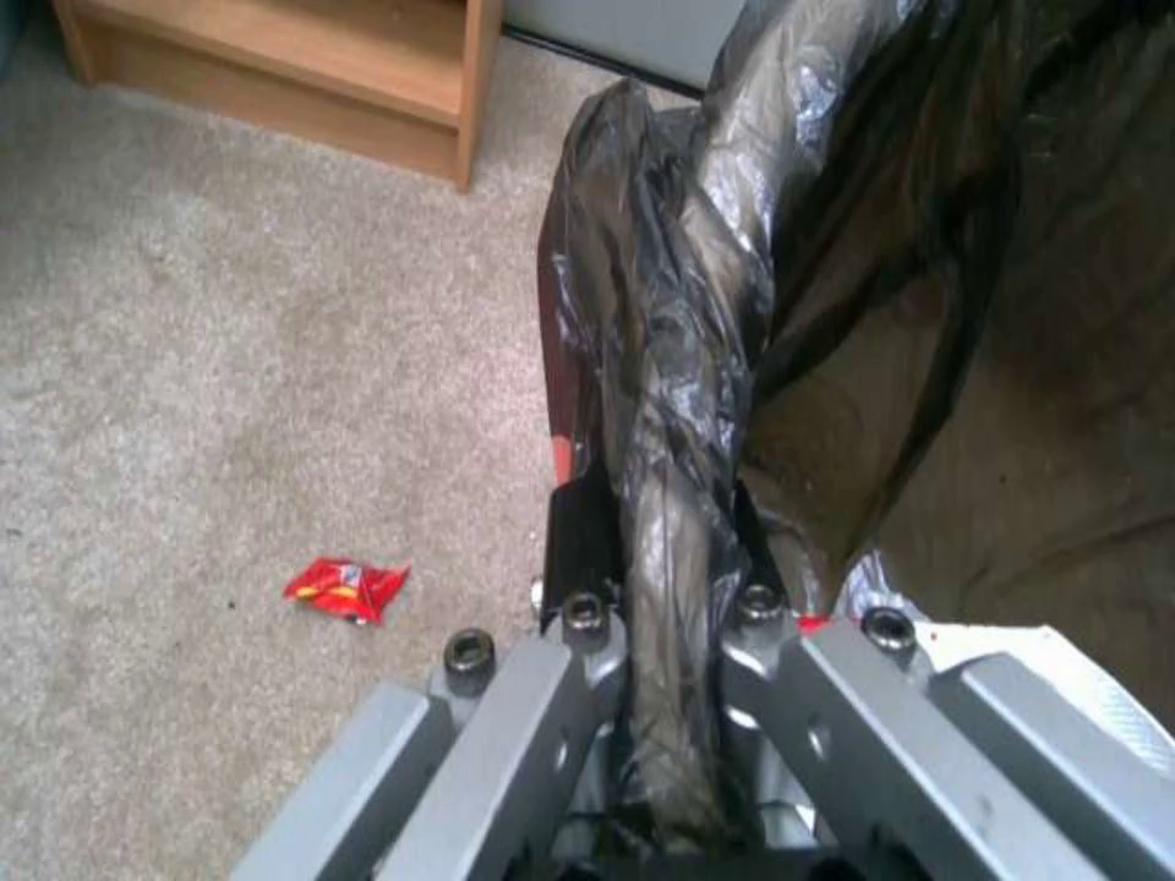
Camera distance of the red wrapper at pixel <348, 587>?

43.0cm

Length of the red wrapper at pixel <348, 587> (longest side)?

7.6cm

